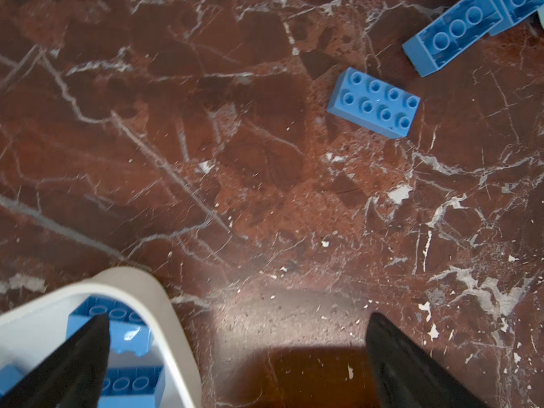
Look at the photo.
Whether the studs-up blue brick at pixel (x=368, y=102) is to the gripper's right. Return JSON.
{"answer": true}
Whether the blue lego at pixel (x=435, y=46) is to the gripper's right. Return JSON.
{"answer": true}
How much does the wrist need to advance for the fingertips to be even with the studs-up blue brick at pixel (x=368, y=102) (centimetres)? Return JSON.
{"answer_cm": 15.2}
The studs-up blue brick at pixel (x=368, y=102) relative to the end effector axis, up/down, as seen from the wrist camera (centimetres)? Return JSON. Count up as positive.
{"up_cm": 4.2}
